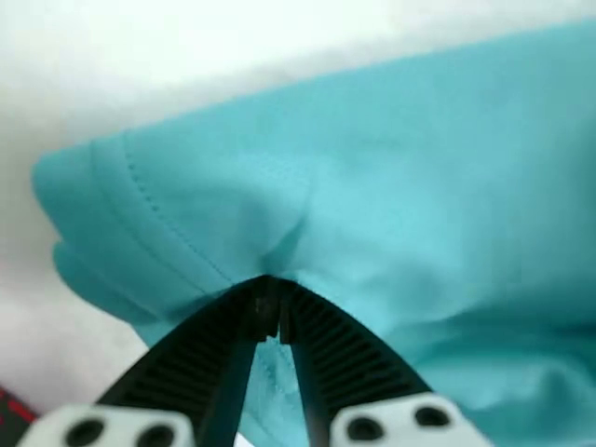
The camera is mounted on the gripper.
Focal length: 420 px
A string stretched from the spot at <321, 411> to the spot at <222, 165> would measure 2.6 inches.
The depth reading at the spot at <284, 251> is 5.1 inches.
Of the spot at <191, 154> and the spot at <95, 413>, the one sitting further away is the spot at <191, 154>.
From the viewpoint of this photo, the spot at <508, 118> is 4.4 inches away.
